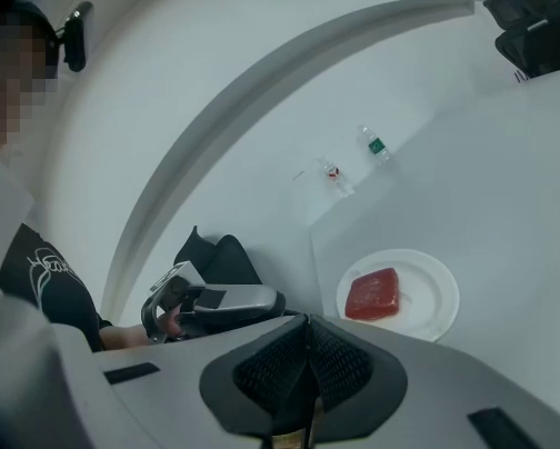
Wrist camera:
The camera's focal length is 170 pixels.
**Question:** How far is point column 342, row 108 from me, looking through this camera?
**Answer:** 0.710 m

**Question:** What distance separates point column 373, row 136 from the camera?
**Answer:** 0.680 m

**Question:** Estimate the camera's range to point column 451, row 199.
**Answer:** 0.178 m

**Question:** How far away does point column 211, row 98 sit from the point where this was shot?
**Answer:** 0.631 m

